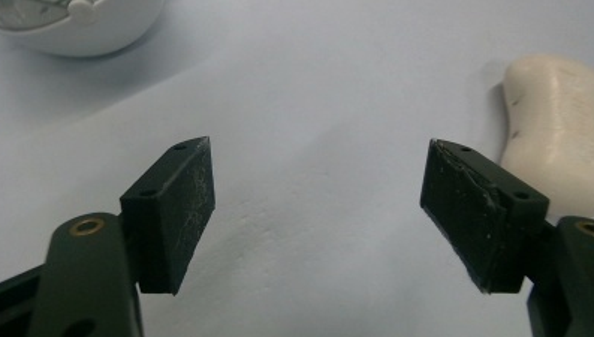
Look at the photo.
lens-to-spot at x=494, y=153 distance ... 7.2 in
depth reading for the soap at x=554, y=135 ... 6.1 in
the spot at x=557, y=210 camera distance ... 5.9 in
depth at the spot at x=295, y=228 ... 5.9 in
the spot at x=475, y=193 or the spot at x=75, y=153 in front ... the spot at x=475, y=193
